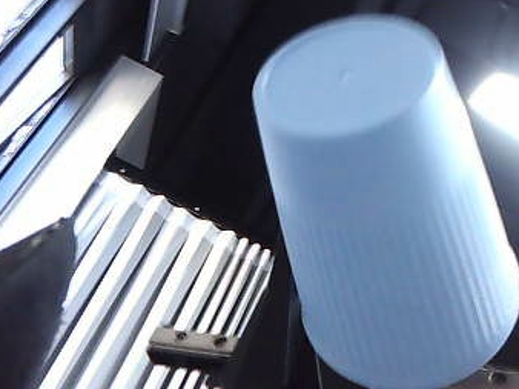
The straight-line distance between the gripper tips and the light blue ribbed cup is 32 mm.
